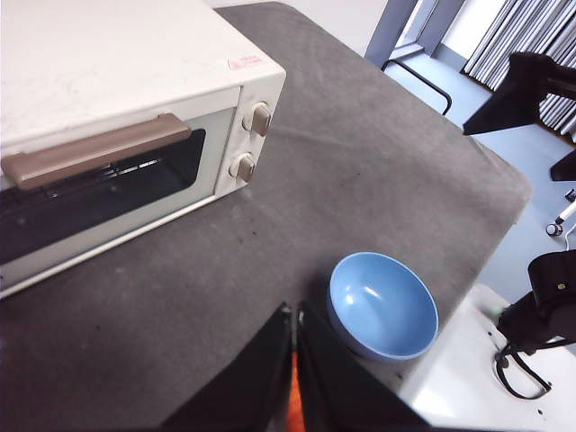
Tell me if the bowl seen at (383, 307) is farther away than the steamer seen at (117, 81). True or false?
true
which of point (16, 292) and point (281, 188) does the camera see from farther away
point (281, 188)
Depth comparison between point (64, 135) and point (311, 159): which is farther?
point (311, 159)
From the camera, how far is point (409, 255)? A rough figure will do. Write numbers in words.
sixty-two centimetres
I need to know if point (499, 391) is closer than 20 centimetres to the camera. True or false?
false
